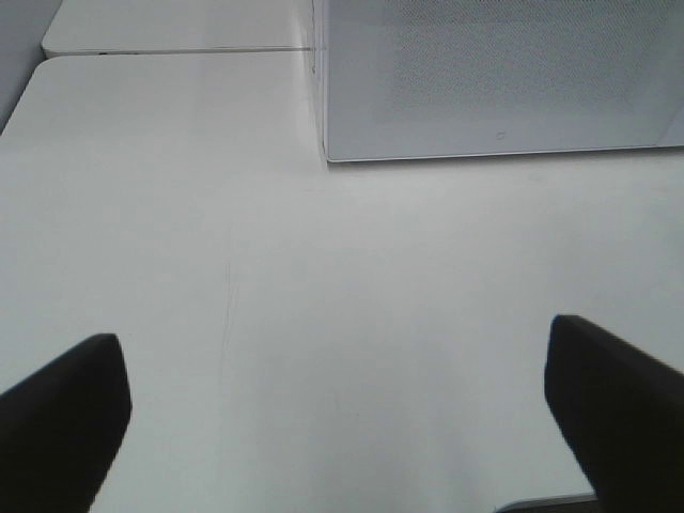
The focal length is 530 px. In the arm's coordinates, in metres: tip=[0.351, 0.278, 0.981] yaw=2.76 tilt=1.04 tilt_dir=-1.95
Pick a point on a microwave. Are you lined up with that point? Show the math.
Microwave: at (502, 74)
Spot straight below the gripper: below the picture
Error right in the picture ≈ 0.153 m
Error up in the picture ≈ 0.366 m
Picture right, in the arm's axes = (cos(yaw), sin(yaw)) = (cos(2.76), sin(2.76)) = (-0.928, 0.372)
Picture up, in the arm's axes = (-sin(yaw), cos(yaw)) = (-0.372, -0.928)
Move = error right · picture right + error up · picture up = 0.153 · (-0.928, 0.372) + 0.366 · (-0.372, -0.928) = (-0.278, -0.283) m
New position = tip + move = (0.351, 0.278) + (-0.278, -0.283) = (0.073, -0.005) m
Distance to move = √((-0.278)² + (-0.283)²) = 0.397 m
Lined up (within 0.02 m)? 0.397 ≥ 0.02, so no
